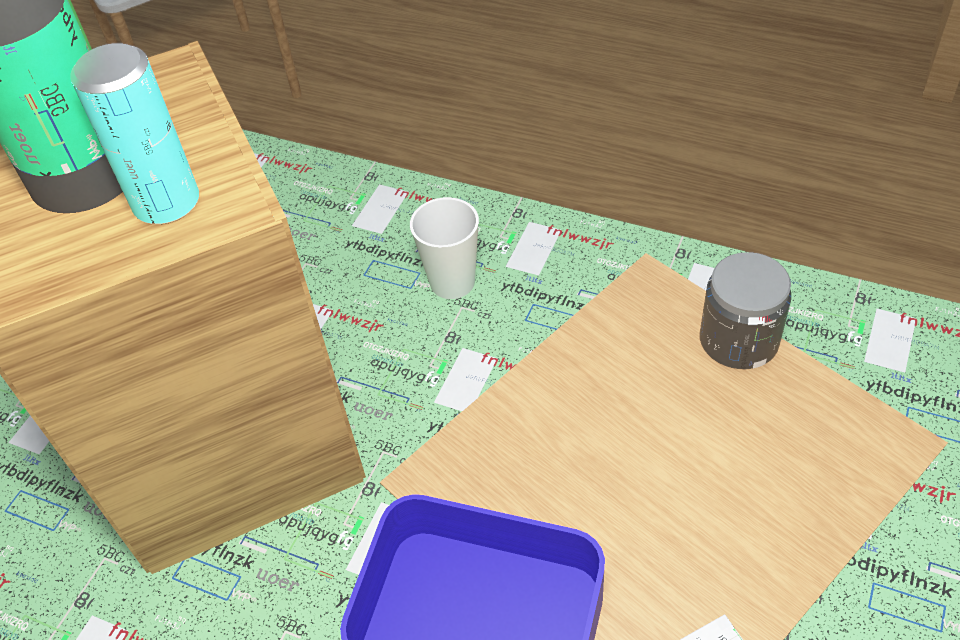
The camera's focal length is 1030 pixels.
**Question:** Compare the depth of the spot at pixel (x=291, y=502) and the can @ (x=136, y=132). Which is farther?
(a) the can @ (x=136, y=132)
(b) the spot at pixel (x=291, y=502)
**Answer:** (b) the spot at pixel (x=291, y=502)

**Question:** The cup @ (x=451, y=260): less than 100 in from camera?
(a) Yes
(b) No
**Answer:** (a) Yes

**Question:** is the spot at pixel (x=949, y=19) closer than 220 in to the camera
(a) No
(b) Yes
**Answer:** (b) Yes

**Question:** Which lies at a shorter distance from the camera: the jar @ (x=745, y=310) or the spot at pixel (x=544, y=133)?
(a) the jar @ (x=745, y=310)
(b) the spot at pixel (x=544, y=133)
**Answer:** (a) the jar @ (x=745, y=310)

**Question:** How far from the camera would you say the spot at pixel (x=846, y=13) is?
(a) 479 in
(b) 116 in
(c) 236 in
**Answer:** (b) 116 in

